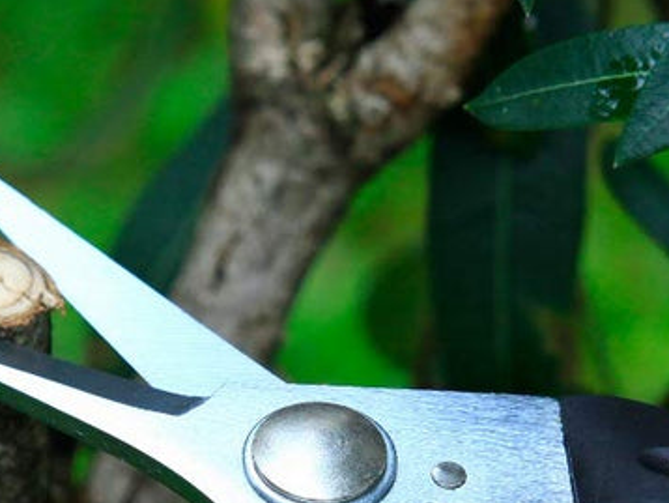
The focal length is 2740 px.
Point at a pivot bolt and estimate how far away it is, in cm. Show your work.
Location: (318, 459)
Opposite edges: (245, 451), (391, 466)
Apparent size = sqrt((391 - 245)**2 + (466 - 451)**2) = 147 px
Real size ~ 1.7 cm
Depth = focal length * real size / apparent size = 2740 * 1.7 / 147 = 31.7 cm
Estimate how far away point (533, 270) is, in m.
0.375
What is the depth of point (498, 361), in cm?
38.1
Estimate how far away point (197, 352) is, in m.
0.327
